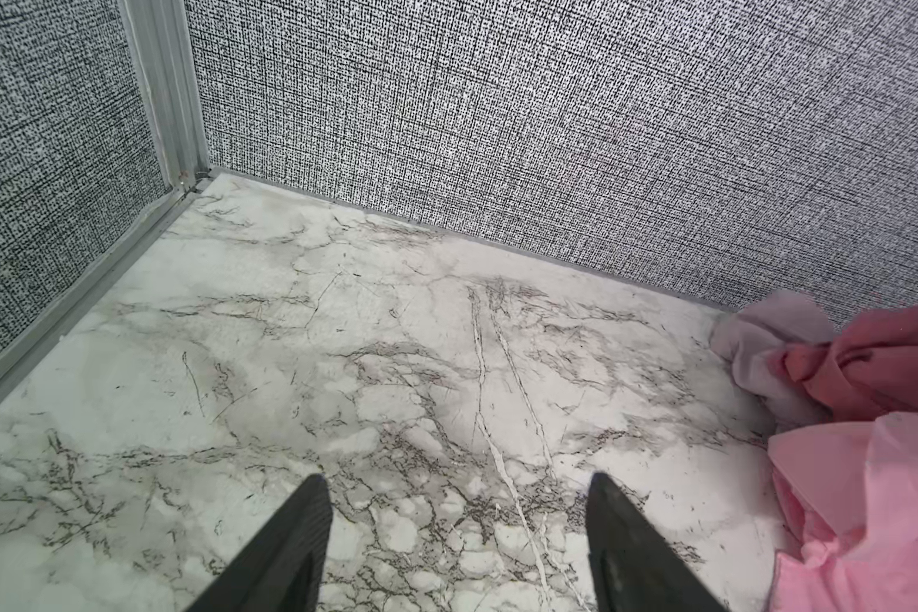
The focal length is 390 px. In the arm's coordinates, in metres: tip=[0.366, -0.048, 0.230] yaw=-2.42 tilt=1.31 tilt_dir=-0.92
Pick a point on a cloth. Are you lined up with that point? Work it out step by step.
Cloth: at (890, 487)
Going straight down, the gripper lands: below the image
Gap right in the image ≈ 0.371 m
Gap up in the image ≈ 0.078 m
Image right, in the arm's axes = (cos(yaw), sin(yaw)) = (cos(-2.42), sin(-2.42)) = (-0.751, -0.661)
Image up, in the arm's axes = (-sin(yaw), cos(yaw)) = (0.661, -0.751)
Move = gap right · image right + gap up · image up = 0.371 · (-0.751, -0.661) + 0.078 · (0.661, -0.751) = (-0.227, -0.304) m
Target = tip + move = (0.366, -0.048) + (-0.227, -0.304) = (0.139, -0.352) m
Distance to move = √((-0.227)² + (-0.304)²) = 0.379 m
Lined up (within 0.02 m)? 0.379 ≥ 0.02, so no
